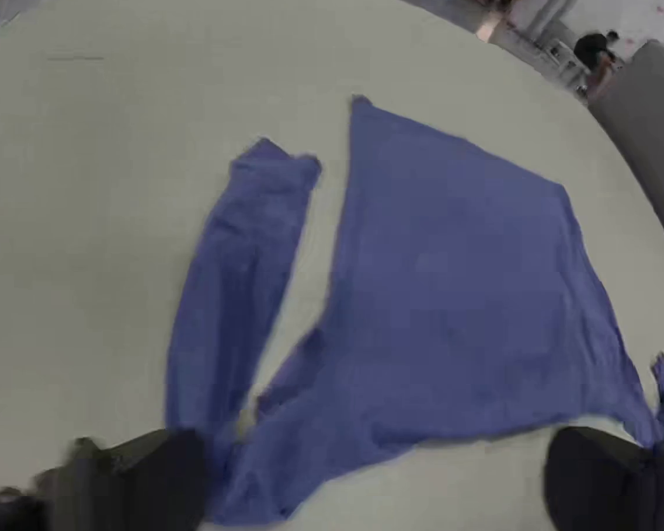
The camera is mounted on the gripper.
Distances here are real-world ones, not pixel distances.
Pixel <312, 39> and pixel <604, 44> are 5425 mm apart.
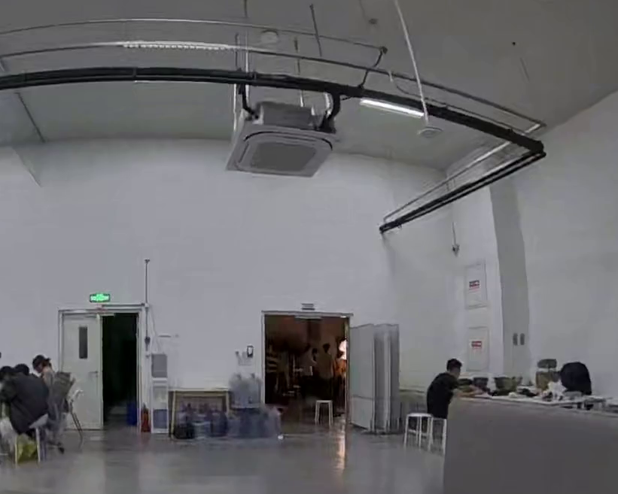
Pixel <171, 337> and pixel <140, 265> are 1320 mm apart.
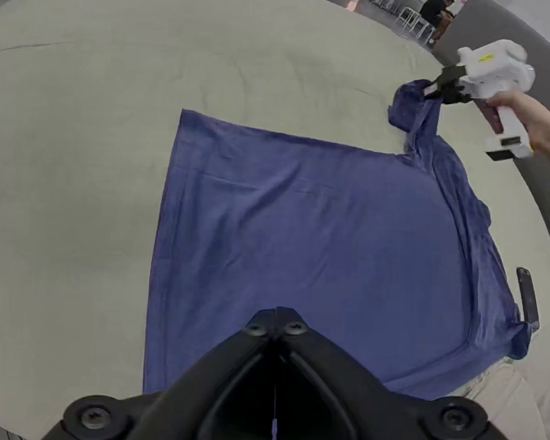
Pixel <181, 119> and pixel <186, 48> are 198 mm apart.
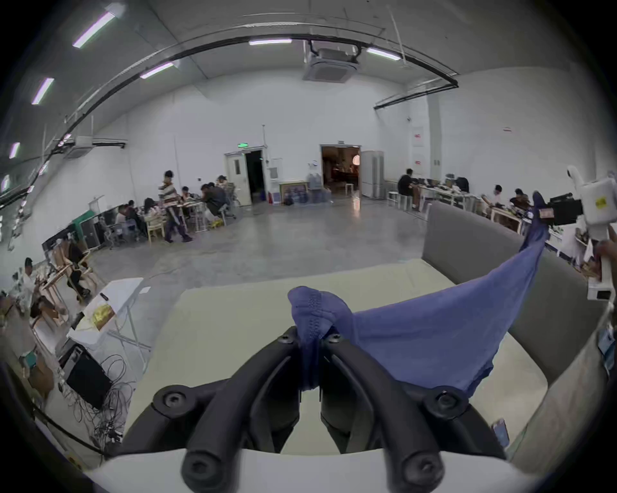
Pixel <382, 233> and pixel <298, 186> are 3711 mm apart.
